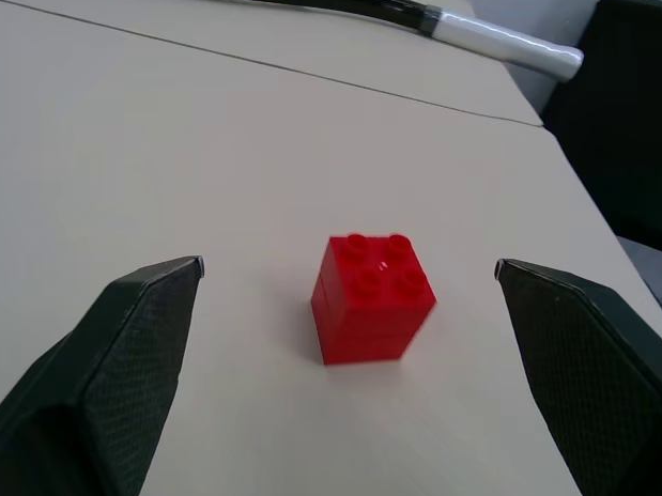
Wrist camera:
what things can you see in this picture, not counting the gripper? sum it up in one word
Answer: objects
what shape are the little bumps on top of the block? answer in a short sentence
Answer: they're short and round, like little cylinders.
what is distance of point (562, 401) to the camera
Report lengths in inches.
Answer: 2.9
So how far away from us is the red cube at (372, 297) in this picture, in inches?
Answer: 5.2
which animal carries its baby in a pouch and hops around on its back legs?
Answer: a kangaroo
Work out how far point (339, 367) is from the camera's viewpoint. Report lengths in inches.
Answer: 5.9
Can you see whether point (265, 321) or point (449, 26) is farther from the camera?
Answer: point (449, 26)
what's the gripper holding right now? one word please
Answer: nothing
